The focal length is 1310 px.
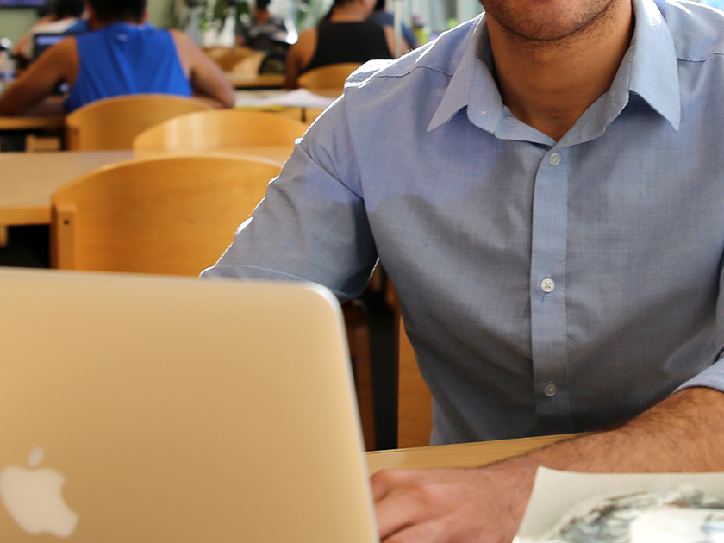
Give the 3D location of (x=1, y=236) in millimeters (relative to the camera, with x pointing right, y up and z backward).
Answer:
(-868, 89, -3299)

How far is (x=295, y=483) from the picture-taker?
567 millimetres

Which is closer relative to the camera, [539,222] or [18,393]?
[18,393]

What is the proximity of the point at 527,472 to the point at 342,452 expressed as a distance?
0.94ft

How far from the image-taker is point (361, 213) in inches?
51.3

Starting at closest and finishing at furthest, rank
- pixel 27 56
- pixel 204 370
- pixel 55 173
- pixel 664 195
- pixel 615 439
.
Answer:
pixel 204 370
pixel 615 439
pixel 664 195
pixel 55 173
pixel 27 56

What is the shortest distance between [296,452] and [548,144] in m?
0.69

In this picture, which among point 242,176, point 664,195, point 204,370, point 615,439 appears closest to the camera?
point 204,370

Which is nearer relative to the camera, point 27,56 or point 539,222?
point 539,222

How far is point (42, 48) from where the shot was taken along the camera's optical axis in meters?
7.64

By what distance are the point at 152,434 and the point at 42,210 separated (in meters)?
2.04

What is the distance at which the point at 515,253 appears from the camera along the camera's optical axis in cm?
120

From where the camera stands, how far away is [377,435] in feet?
7.86

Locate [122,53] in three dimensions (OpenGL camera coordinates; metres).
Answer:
(-0.85, 0.78, -4.78)

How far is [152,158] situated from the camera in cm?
234

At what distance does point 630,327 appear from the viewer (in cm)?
117

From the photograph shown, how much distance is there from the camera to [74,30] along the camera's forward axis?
7.34 meters

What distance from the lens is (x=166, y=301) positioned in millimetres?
559

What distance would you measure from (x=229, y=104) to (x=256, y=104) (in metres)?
0.23

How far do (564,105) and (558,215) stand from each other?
0.12m

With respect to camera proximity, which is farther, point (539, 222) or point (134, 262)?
point (134, 262)

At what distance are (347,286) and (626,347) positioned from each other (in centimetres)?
31

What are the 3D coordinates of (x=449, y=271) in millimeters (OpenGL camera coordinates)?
(83, 0, -1232)
